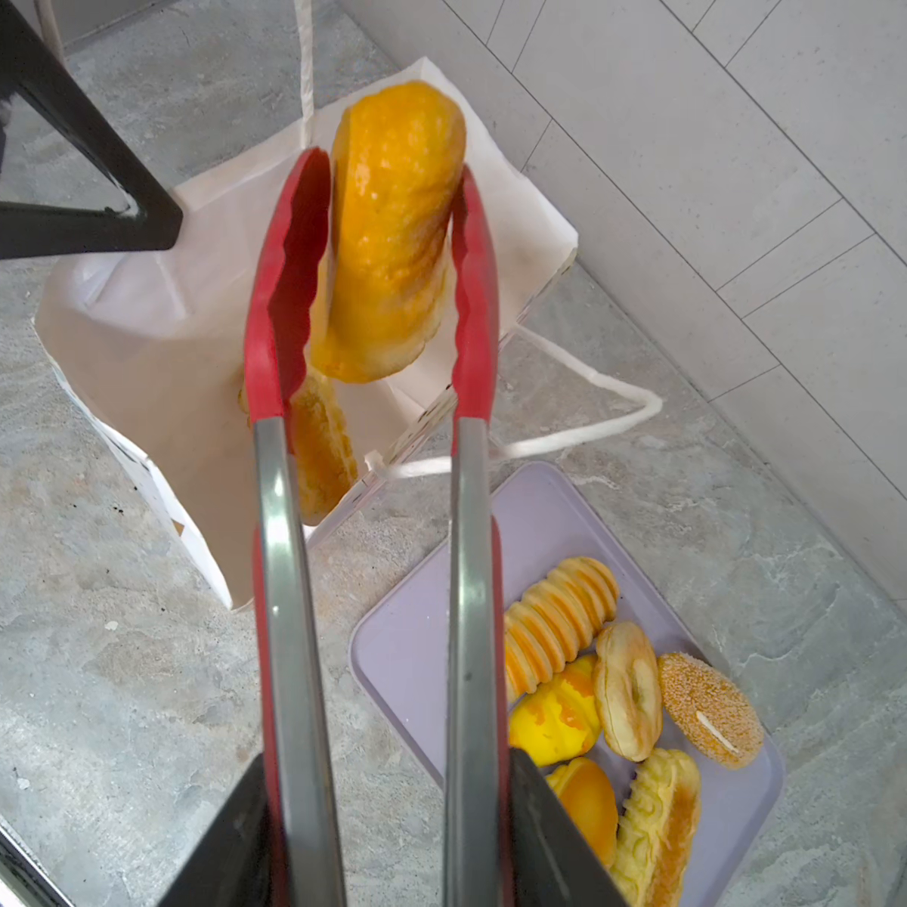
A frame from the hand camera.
(1) Quick one, camera's view: which side of the ridged loaf at (559, 620) is closer to the gripper, right or left? Answer in JSON.
Solution: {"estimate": "left"}
(2) If the ridged loaf at (559, 620) is tapped gently on its left side as the camera sees it, so it shifts a bit, are the orange oval bread at (395, 227) and the ridged loaf at (559, 620) closer together or further apart afterwards? Answer in JSON.
Solution: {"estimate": "further apart"}
(3) Scrolling through this picture from its upper end, which of the orange oval bread at (395, 227) or the ridged loaf at (559, 620) do you come across first? Answer in JSON.
Solution: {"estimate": "the orange oval bread"}
